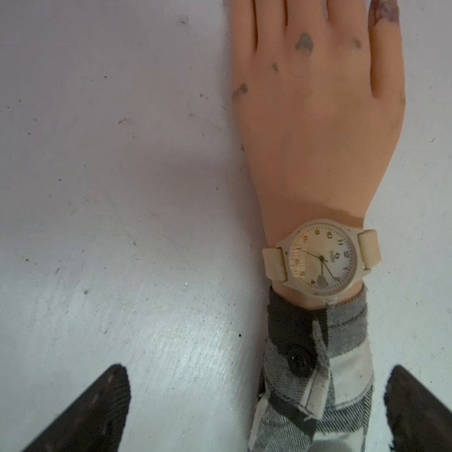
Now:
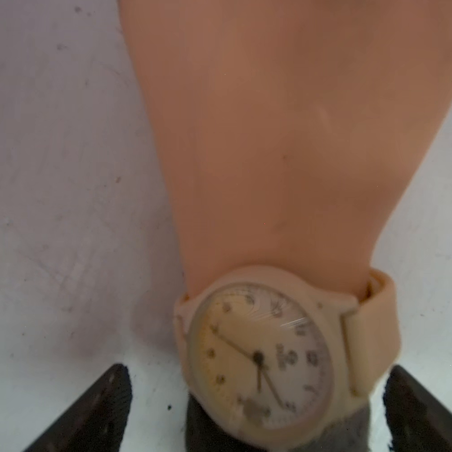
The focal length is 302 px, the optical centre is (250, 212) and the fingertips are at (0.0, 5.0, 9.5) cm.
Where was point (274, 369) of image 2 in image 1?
[329, 262]
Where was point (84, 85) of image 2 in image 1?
[202, 135]
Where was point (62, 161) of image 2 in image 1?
[187, 178]
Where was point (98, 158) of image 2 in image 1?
[206, 176]
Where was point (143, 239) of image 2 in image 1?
[229, 224]
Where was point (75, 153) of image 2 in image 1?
[194, 173]
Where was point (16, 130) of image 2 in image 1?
[163, 160]
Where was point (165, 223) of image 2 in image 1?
[242, 215]
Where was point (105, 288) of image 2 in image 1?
[205, 254]
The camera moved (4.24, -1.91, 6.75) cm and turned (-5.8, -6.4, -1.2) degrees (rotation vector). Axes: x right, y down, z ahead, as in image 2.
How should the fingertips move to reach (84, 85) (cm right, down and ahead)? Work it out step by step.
In image 1: (202, 135)
Lens distortion: small
With the camera's turn undone = (202, 135) rotated by (5.8, 6.4, 1.2) degrees = (237, 102)
Parallax in x = 237 - 84 = 153 px
Pixels from centre = 237 - 250 = -13 px
Depth = (focal length · move right - pixels from centre · move ahead) / parallax = (302 · 4.24 - (-13) · 6.75) / 153 = (1280.48 - (-87.75)) / 153 = 1368.23 / 153 = 8.9 cm
Right of the camera ≈ -4.9 cm
Down from the camera ≈ -3.5 cm
From the fingertips = (right, down, depth) - fingertips = (-4.9, -3.5, 8.9) - (0.0, 5.0, 9.5) = (-4.9, -8.5, -0.6) cm
If I closed now, would that point be between the fingertips? no
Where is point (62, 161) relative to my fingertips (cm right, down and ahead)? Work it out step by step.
In image 1: (187, 178)
Lens distortion: small
With the camera's turn undone = (187, 178) rotated by (5.8, 6.4, 1.2) degrees = (222, 146)
Parallax in x = 222 - 62 = 160 px
Pixels from centre = 222 - 250 = -28 px
Depth = (focal length · move right - pixels from centre · move ahead) / parallax = (302 · 4.24 - (-28) · 6.75) / 160 = (1280.48 - (-189)) / 160 = 1469.48 / 160 = 9.2 cm
Right of the camera ≈ -5.7 cm
Down from the camera ≈ -1.4 cm
From the fingertips = (right, down, depth) - fingertips = (-5.7, -1.4, 9.2) - (0.0, 5.0, 9.5) = (-5.7, -6.4, -0.3) cm
If I closed now, would that point be between the fingertips? no
